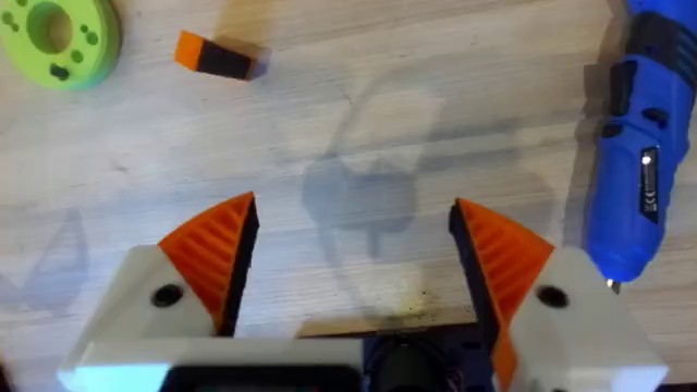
What's the camera depth reading for the spot at [400, 231]?
Answer:
327 millimeters
Would the spot at [532, 259] be farther from the viewpoint than the spot at [160, 181]? True or false?
Answer:
False
Camera-to-spot at [123, 101] range?
Answer:
328 millimeters
Is the spot at [402, 301] set back farther from the camera than the spot at [144, 271]? True or false?
Answer:
True
Distance of the spot at [596, 345] from the lens?
Answer:
95 millimeters
Find the distance between the spot at [400, 231] and the spot at [123, 101].
Answer:
252 millimeters
What is the distance between the spot at [532, 259] and the spot at [402, 301], measured point to point?
Answer:
225 millimeters
What's the 3D distance the spot at [596, 345] to the spot at [144, 271]?
Answer:
143 millimeters
